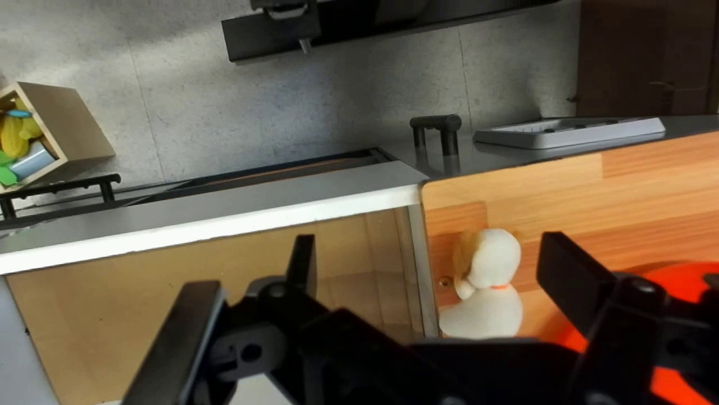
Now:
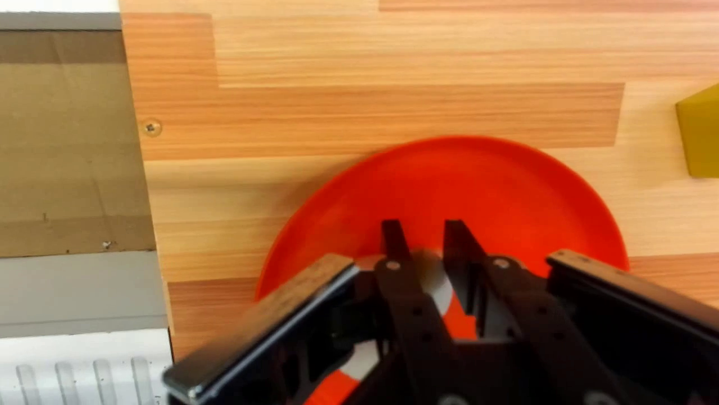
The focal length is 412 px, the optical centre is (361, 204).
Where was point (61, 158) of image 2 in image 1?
hidden
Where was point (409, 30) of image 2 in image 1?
[627, 187]
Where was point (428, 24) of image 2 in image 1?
[641, 180]
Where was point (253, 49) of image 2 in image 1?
[514, 219]
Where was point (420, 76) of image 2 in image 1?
[638, 216]
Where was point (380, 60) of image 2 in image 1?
[607, 210]
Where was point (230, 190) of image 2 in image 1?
hidden
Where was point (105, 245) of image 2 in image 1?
hidden
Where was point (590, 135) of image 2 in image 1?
out of view
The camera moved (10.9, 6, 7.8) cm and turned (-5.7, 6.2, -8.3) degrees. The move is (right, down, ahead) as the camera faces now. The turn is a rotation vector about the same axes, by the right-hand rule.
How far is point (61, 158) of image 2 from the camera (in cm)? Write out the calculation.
Match in image 1: hidden, so can't triangulate
Depth ≈ 27.0 cm
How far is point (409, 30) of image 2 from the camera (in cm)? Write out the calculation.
Match in image 1: (627, 187)
Lens distortion: small
With the camera's turn undone = (627, 187) rotated by (5.7, -6.2, 8.3) degrees = (571, 182)
Parallax in x = 571 - 409 = 162 px
Pixels from centre = 571 - 361 = 210 px
Depth = (focal length · move right - pixels from centre · move ahead) / parallax = (412 · 10.9 - 210 · 7.8) / 162 = (4490.8 - 1638) / 162 = 2852.8 / 162 = 17.6 cm
